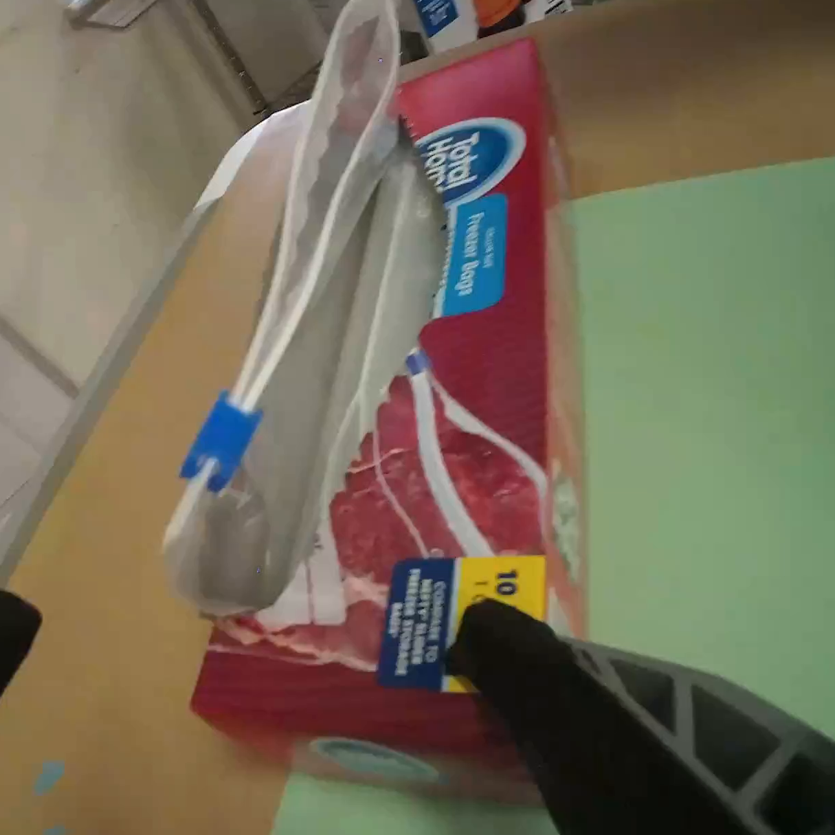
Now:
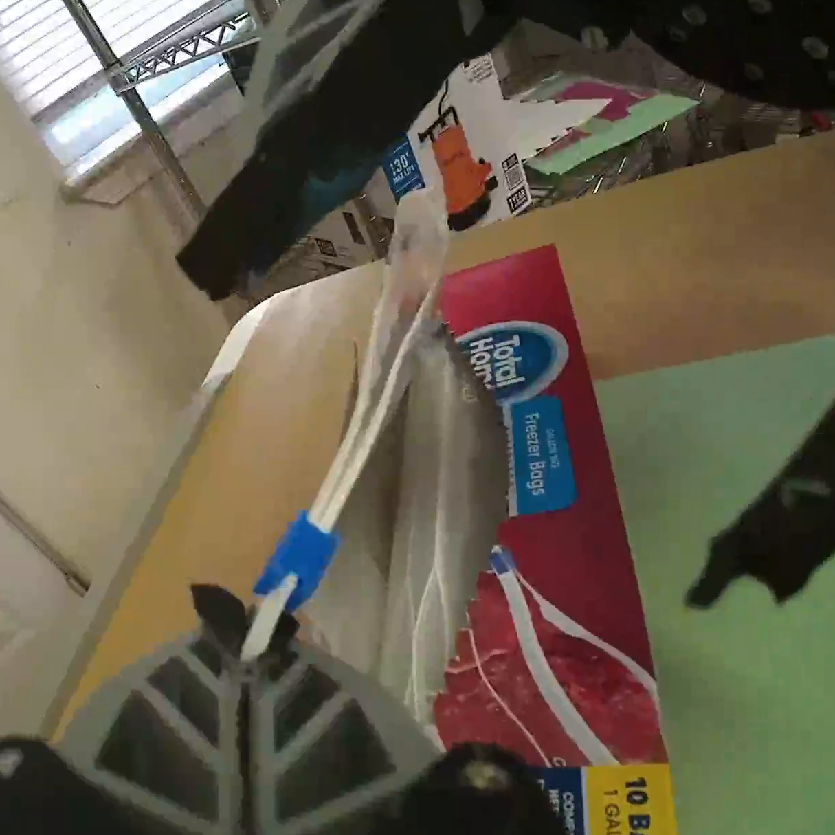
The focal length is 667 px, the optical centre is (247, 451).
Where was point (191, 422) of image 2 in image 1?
[173, 252]
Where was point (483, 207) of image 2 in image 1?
[517, 20]
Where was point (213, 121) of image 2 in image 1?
out of view
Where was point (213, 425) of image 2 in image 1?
[196, 252]
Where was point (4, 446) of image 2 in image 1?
[23, 288]
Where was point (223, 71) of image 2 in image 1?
out of view
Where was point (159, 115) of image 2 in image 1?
out of view
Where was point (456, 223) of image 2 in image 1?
[486, 36]
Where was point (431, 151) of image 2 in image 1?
out of view
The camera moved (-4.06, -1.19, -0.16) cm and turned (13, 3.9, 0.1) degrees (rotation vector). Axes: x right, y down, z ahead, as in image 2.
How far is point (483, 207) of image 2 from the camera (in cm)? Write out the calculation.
Match in image 1: (517, 20)
Lens distortion: too large to triangulate
Depth by eye ≈ 79.6 cm
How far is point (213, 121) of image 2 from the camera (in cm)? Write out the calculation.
Match in image 1: out of view, so can't triangulate
Depth by eye ≈ 105.9 cm
